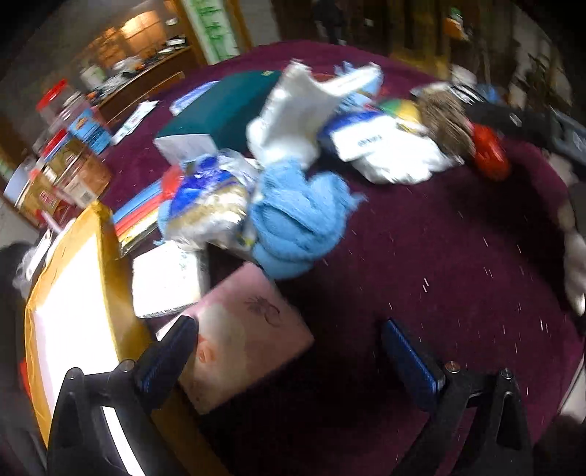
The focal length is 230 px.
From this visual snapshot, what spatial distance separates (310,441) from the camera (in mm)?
90

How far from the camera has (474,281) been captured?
11.0 centimetres

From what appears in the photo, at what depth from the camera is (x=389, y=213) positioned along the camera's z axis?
14.5 cm

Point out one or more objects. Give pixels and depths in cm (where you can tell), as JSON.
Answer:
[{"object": "white tissue pack", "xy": [167, 282], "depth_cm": 12.7}, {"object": "yellow tray", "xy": [73, 300]}, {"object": "maroon tabletop", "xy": [439, 256], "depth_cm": 12.3}, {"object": "pink tissue pack", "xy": [249, 329], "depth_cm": 10.3}]

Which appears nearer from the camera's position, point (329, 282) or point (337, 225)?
point (337, 225)

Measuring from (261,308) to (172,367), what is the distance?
51 mm

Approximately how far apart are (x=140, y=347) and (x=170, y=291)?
4.2cm

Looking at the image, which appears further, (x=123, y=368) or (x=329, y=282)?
(x=329, y=282)

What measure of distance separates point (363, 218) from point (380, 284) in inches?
1.89

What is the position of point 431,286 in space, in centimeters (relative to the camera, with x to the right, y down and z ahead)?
(8.7, 2.1, 11.6)

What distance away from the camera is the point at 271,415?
0.101m

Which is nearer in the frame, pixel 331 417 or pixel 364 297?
pixel 331 417

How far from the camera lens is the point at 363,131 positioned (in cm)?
12.4

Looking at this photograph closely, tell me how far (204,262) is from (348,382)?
11.1 cm

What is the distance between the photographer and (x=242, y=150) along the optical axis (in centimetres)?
19.3

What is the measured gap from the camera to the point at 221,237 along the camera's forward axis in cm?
10.5

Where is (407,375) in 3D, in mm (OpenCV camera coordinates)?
(50, 52, 76)

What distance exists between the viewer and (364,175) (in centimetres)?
14.9
